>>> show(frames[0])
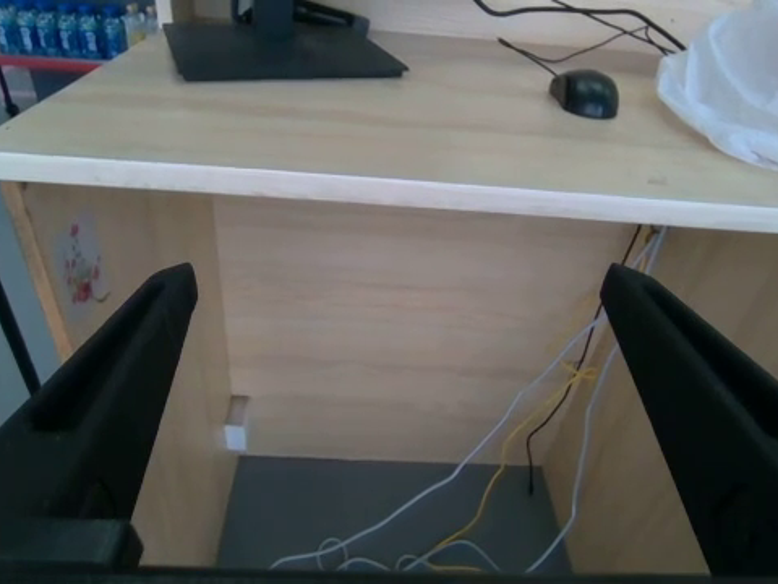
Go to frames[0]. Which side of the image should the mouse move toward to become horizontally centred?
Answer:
left
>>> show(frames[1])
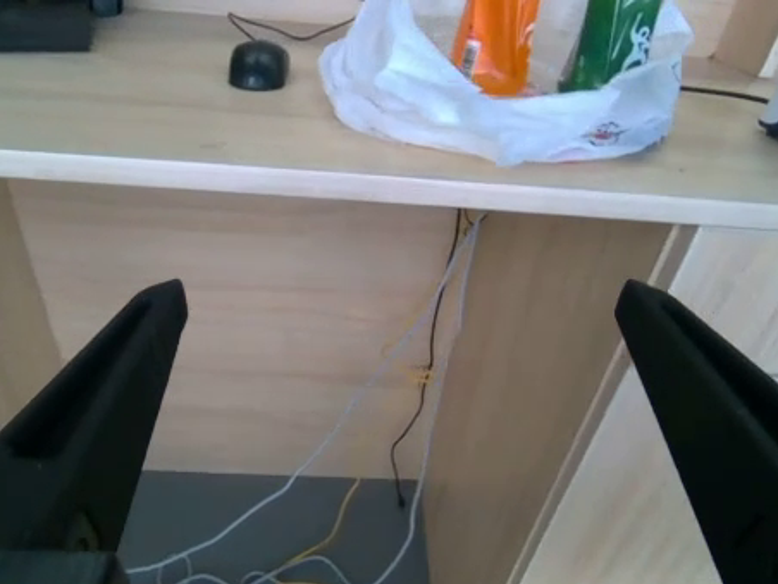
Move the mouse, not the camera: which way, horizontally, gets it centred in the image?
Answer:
right
